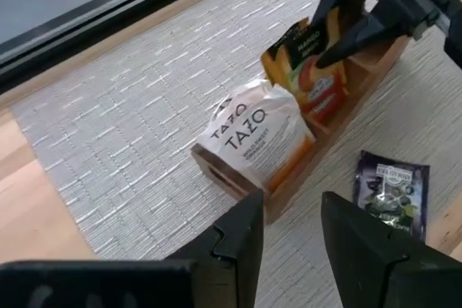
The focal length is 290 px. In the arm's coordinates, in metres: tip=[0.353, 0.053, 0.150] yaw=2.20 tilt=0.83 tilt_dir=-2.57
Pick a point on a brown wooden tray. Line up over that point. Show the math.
Brown wooden tray: pixel (292, 183)
Going straight down, the gripper lands at: (275, 257)
Offset right in the image ≈ 0.012 m
Offset up in the image ≈ 0.052 m
Image right, in the arm's axes = (cos(yaw), sin(yaw)) = (cos(2.20), sin(2.20)) = (-0.589, 0.808)
Image up, in the arm's axes = (-sin(yaw), cos(yaw)) = (-0.808, -0.589)
Move = offset right × image right + offset up × image up = 0.012 × (-0.589, 0.808) + 0.052 × (-0.808, -0.589) = (-0.049, -0.021) m
Goal = tip + move = (0.353, 0.053) + (-0.049, -0.021) = (0.304, 0.032) m
Length of the move = √((-0.049)² + (-0.021)²) = 0.053 m
Lined up before the move (within 0.02 m)? 0.053 ≥ 0.02, so no
